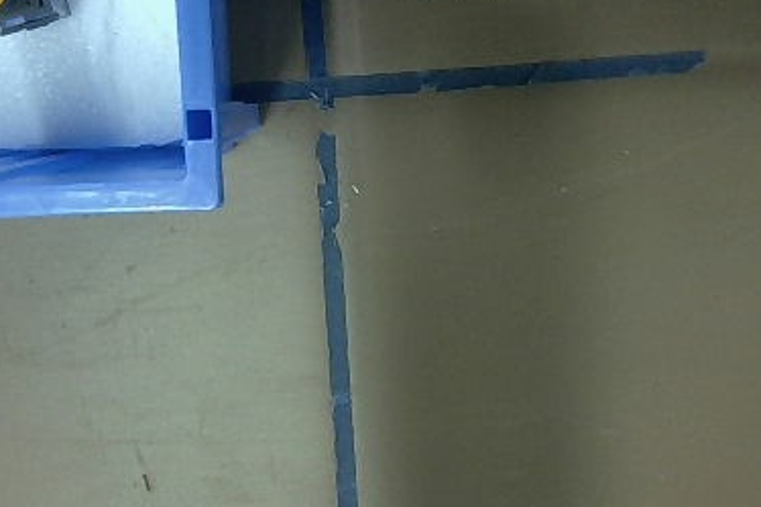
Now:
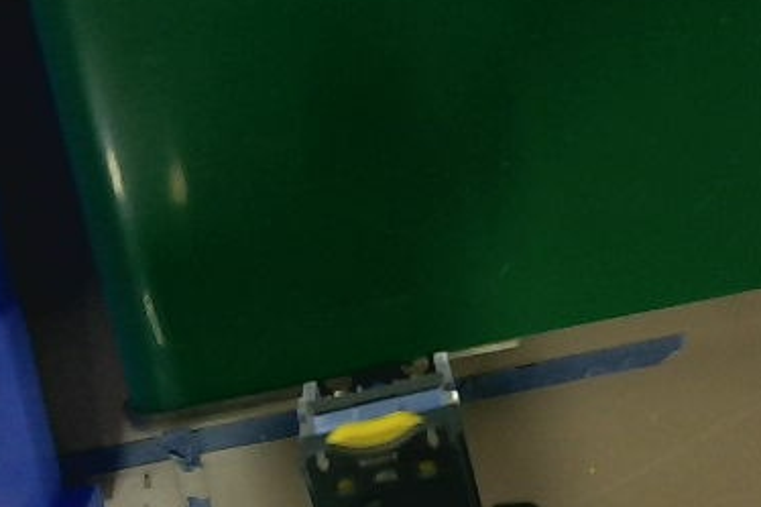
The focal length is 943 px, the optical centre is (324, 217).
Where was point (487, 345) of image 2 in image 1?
out of view
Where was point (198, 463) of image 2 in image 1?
[331, 104]
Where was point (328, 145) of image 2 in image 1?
out of view
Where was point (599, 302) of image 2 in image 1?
out of view
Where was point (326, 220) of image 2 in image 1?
out of view
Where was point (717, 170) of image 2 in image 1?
out of view
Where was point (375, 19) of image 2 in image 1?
out of view
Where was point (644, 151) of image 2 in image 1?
out of view
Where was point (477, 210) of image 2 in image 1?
out of view
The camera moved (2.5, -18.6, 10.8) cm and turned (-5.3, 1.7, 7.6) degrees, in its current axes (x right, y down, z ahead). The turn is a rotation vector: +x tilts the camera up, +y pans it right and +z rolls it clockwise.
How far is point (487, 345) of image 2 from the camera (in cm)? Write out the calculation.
Same point in image 1: out of view, so can't triangulate
Depth by eye ≈ 26.2 cm
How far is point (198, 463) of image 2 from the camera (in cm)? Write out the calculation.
Same point in image 1: (331, 104)
Lens distortion: small
Without the rotation = (331, 104) rotated by (5.3, -1.7, -7.6) degrees = (282, 16)
Shift in y = 16 - 463 = -447 px
Pixels from centre = 16 - 217 = -201 px
Depth = (focal length × move down - pixels from centre × move ahead) / shift = (943 × (-18.6) - (-201) × 10.8) / (-447) = (-17539.8 - (-2170.8)) / (-447) = -15369 / (-447) = 34.4 cm
